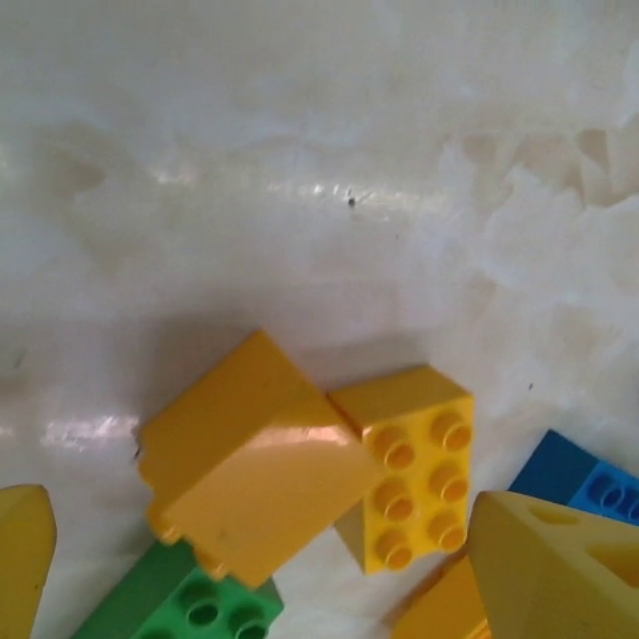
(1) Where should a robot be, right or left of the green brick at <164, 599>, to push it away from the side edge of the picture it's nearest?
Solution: left
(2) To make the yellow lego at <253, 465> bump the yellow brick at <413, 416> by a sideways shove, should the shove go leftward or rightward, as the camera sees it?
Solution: rightward
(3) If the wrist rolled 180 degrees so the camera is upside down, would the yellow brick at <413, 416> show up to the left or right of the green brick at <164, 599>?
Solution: left
